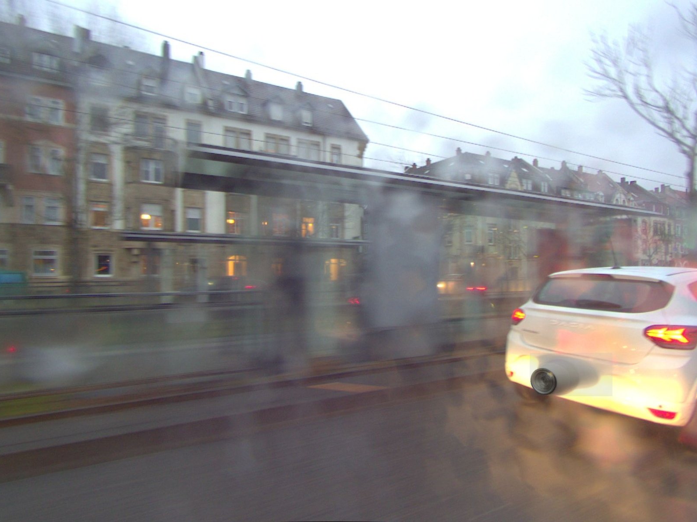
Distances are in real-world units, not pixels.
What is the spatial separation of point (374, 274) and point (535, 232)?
13.7 ft

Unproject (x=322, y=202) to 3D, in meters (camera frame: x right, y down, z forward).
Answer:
(-0.32, -0.69, 5.31)

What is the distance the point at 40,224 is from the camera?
2997 centimetres

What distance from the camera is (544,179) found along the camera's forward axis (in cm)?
6068

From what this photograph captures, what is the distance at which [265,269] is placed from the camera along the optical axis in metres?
4.93

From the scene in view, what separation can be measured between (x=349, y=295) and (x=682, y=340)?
12.9ft

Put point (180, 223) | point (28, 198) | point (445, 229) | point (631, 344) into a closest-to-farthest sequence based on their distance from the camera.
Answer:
point (631, 344)
point (445, 229)
point (28, 198)
point (180, 223)

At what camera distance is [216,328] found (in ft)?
14.9

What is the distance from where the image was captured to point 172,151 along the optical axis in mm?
5597

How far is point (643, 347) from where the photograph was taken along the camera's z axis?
3184mm

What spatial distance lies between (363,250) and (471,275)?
2.03 metres

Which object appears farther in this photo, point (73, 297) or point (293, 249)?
point (73, 297)

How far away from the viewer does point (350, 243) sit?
5.74 m

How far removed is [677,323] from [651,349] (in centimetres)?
42

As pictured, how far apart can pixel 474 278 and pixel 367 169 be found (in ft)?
11.8

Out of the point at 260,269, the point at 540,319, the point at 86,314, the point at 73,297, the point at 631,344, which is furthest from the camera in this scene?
the point at 73,297

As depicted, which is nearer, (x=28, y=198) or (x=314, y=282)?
(x=314, y=282)

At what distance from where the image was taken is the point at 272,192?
16.3 feet

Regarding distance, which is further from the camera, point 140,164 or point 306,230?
point 140,164

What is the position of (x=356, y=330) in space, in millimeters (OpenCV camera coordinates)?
(98, 885, 5698)

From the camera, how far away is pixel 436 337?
6.14m

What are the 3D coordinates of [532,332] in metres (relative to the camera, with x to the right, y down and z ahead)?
(1.54, 0.58, 3.62)

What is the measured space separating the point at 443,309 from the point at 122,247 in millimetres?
32573
